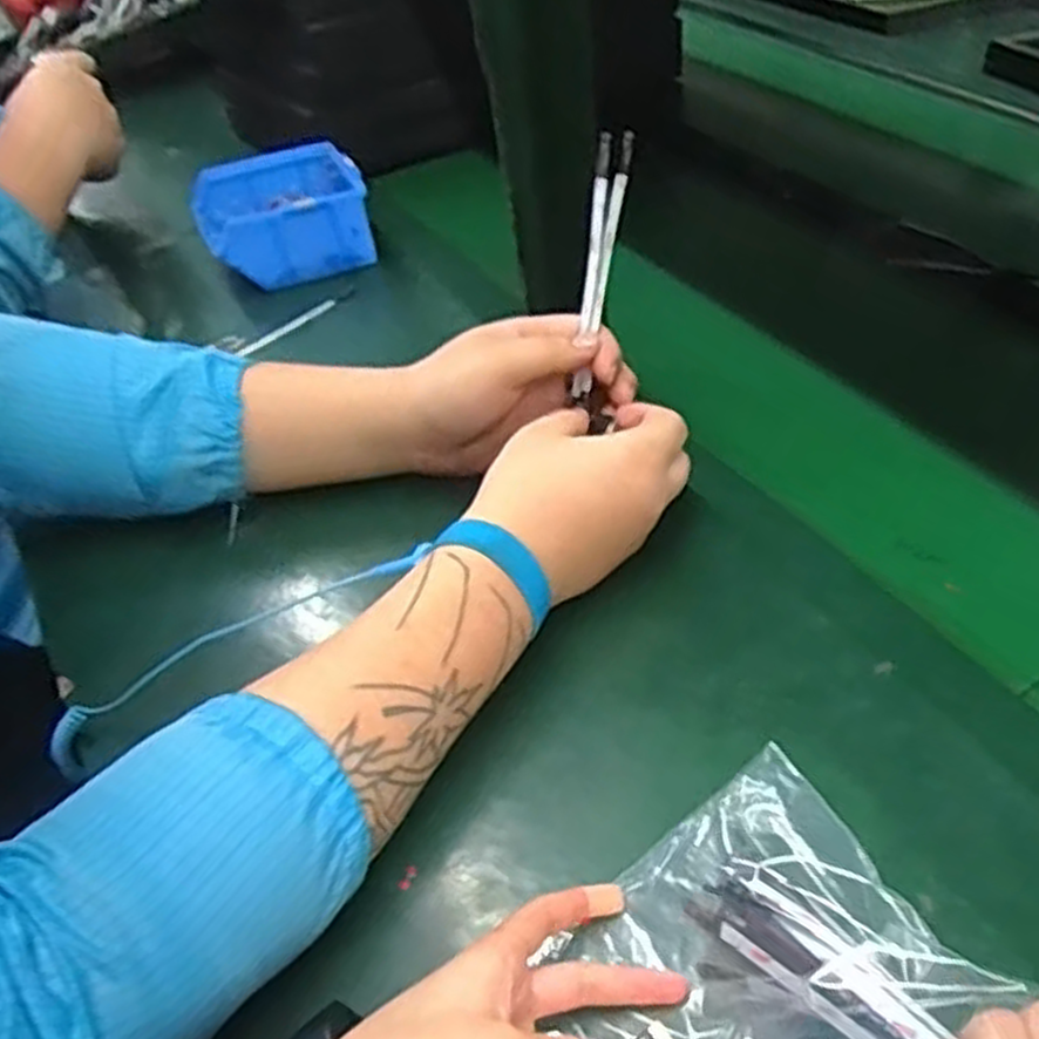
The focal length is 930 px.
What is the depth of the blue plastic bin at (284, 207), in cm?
93.2
